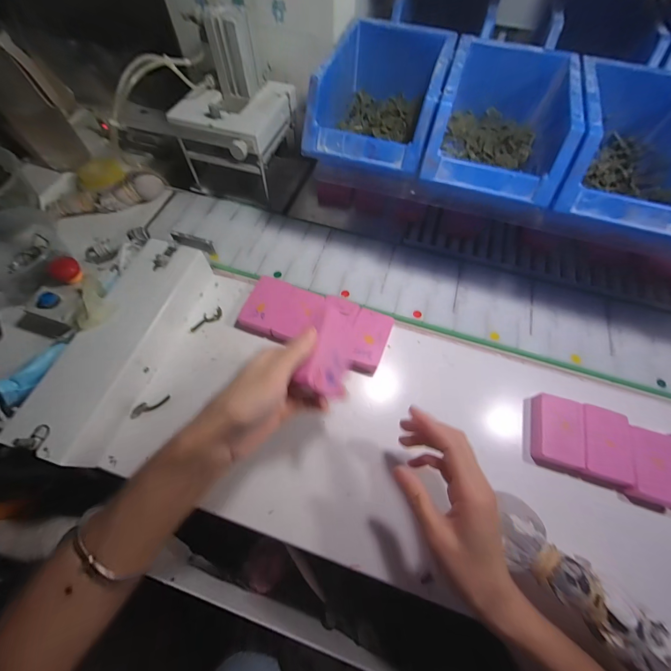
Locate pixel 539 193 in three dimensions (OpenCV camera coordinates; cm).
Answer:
(19.0, -13.3, 27.9)

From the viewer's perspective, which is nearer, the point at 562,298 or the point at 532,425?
the point at 532,425

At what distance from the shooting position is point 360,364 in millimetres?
342

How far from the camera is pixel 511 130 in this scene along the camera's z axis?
351 mm

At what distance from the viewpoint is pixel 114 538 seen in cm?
19.4

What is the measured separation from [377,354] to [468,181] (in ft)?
0.650

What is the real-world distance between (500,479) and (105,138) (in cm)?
109.2

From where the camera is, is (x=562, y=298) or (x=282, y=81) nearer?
(x=562, y=298)

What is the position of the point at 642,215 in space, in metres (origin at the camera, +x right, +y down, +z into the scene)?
(0.275, -0.107, 0.268)

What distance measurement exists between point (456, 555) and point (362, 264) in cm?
33.0

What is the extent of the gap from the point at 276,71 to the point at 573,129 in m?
0.397

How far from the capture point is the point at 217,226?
17.27 inches

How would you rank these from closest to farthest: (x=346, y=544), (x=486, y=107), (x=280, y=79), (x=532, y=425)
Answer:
(x=346, y=544) → (x=532, y=425) → (x=486, y=107) → (x=280, y=79)

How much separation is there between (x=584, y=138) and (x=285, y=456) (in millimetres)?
400

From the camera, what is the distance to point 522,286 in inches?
15.85

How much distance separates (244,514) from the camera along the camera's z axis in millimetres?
283

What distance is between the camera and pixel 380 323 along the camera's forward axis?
14.10 inches

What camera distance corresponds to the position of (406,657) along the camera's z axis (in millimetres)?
291

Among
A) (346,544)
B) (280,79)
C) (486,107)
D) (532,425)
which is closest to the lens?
(346,544)

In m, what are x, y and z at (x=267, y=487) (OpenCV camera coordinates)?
(-0.067, 0.150, 0.296)

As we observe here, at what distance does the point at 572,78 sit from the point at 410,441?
1.256ft

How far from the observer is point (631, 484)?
0.953 ft

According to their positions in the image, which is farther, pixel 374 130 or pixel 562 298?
pixel 562 298
